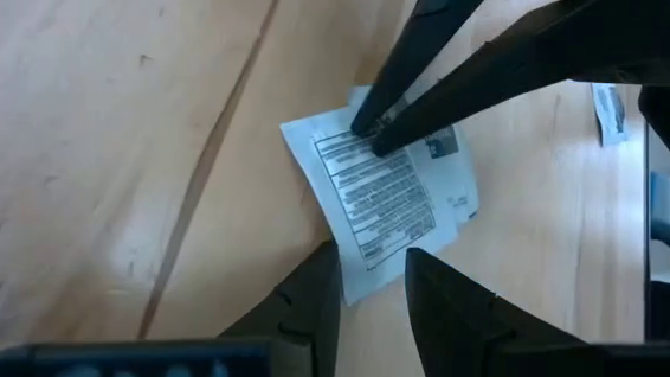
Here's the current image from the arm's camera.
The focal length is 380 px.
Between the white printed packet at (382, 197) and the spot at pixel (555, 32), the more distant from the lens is the white printed packet at (382, 197).
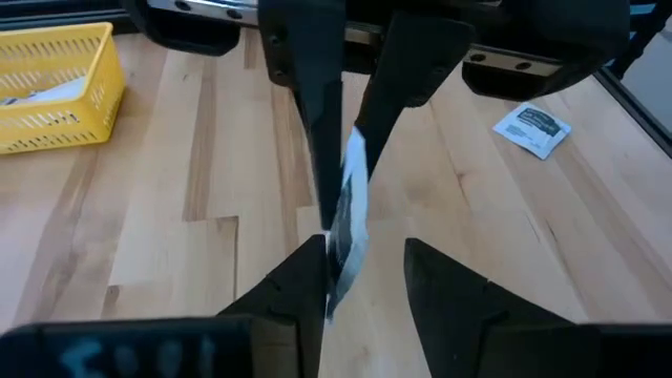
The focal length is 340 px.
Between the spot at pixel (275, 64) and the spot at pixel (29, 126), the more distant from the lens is the spot at pixel (29, 126).
